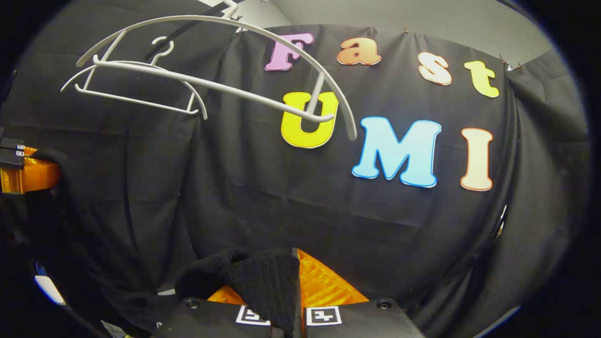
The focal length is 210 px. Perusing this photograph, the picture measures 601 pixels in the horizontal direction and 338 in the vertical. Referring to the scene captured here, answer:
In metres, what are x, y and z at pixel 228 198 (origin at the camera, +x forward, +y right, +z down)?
(0.950, -0.359, 0.171)

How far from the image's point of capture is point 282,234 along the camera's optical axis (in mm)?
841

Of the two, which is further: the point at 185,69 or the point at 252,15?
the point at 252,15

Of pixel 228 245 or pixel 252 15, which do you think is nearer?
pixel 228 245

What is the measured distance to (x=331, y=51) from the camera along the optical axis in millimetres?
881

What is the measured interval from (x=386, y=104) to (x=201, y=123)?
3.075 ft

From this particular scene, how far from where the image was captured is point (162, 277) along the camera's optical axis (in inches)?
29.87

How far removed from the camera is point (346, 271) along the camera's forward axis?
72.6 cm

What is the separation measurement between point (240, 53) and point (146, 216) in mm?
1177

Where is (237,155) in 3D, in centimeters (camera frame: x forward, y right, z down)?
(95.7, -31.3, -7.5)

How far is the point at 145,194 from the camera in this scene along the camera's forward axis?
731 mm

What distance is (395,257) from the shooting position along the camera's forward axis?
67.2cm

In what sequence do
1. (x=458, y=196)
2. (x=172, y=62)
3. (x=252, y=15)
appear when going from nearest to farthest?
(x=458, y=196), (x=172, y=62), (x=252, y=15)

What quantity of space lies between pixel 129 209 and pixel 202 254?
1.643 feet

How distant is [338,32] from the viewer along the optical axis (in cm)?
88.0

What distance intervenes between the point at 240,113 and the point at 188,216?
711 mm

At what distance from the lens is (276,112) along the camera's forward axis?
92.5 cm

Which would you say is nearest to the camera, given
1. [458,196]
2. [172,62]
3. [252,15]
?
[458,196]

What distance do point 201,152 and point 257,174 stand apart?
1.128ft

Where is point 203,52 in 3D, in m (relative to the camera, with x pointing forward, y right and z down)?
(0.916, -0.575, -0.796)

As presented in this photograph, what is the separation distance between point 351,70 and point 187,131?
911 millimetres

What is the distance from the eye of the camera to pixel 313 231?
2.637 feet

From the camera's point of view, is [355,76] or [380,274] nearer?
[380,274]
